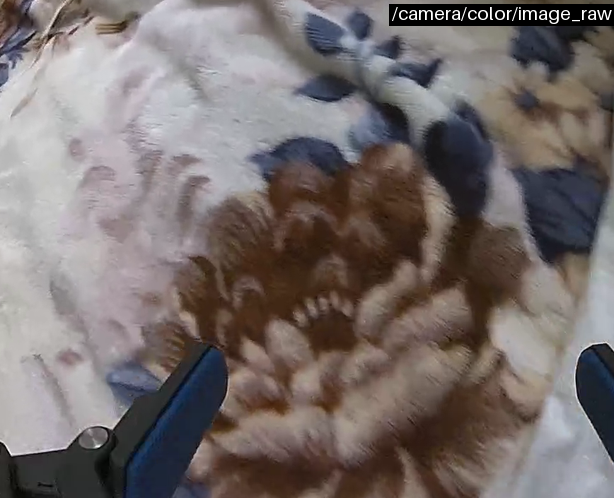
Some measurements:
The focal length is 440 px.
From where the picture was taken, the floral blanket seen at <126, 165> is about 19.4 centimeters away.
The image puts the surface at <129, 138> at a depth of 19.9 centimeters.
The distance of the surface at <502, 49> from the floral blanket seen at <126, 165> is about 18.6 centimeters.
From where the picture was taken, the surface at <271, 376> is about 15.1 centimeters away.
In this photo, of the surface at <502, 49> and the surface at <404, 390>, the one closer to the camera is the surface at <404, 390>.
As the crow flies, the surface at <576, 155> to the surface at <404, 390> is 11.6 centimeters.
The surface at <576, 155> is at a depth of 14.9 centimeters.
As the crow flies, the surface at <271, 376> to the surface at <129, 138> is 13.4 centimeters.
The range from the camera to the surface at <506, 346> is 13.5 centimeters.
